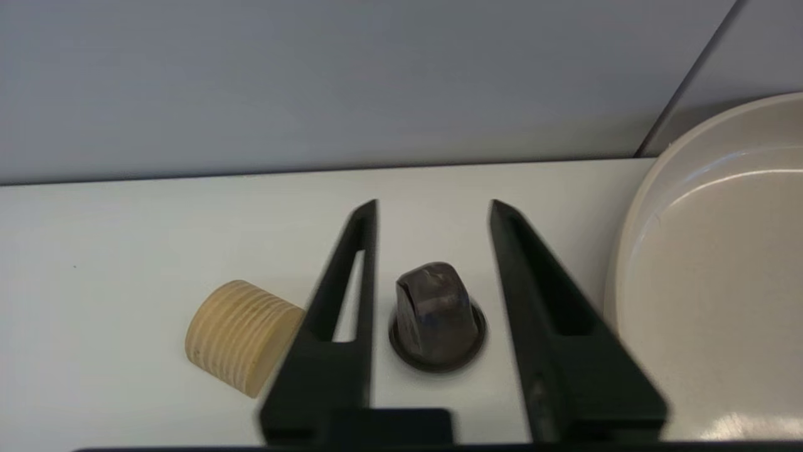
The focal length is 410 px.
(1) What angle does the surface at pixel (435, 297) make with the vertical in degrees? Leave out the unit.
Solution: 75
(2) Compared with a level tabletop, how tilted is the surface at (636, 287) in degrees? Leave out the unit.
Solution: 14
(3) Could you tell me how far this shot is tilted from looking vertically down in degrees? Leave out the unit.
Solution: 31
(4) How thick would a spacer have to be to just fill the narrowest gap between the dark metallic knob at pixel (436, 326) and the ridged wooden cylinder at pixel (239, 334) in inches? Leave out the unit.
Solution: 1.4
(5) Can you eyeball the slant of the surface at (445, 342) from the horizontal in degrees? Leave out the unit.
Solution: 54
